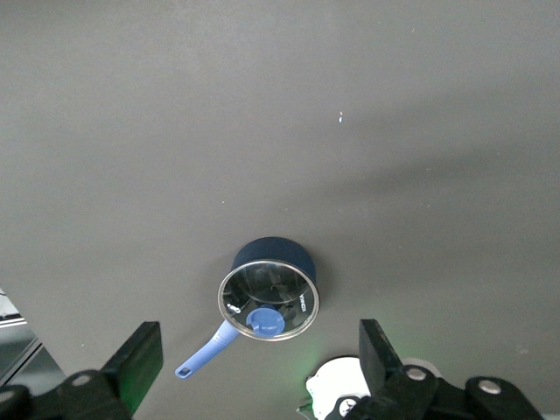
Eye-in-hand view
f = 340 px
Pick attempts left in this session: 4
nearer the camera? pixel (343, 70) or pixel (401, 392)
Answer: Pixel (401, 392).
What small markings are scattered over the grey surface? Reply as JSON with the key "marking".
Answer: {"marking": "tiny white specks"}
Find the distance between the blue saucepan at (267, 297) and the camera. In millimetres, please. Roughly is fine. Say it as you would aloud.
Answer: Five hundred ninety millimetres.
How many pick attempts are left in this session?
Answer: 4 pick attempts
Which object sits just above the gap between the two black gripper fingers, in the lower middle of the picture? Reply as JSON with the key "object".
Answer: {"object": "saucepan with a glass lid"}
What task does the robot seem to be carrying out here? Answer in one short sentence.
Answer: The gripper seems to be approaching a small lidded pan, perhaps to pick it up or handle its lid.
